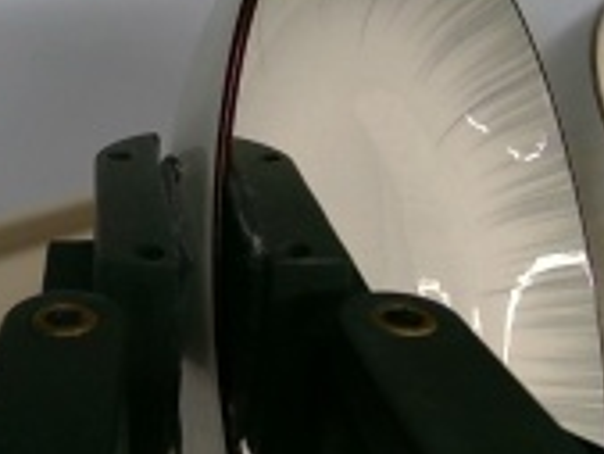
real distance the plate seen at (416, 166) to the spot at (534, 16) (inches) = 7.4
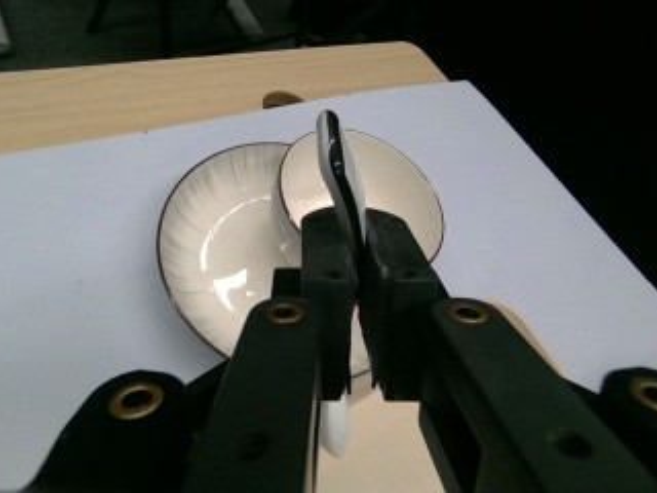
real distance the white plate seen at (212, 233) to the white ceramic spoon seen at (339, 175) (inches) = 8.8
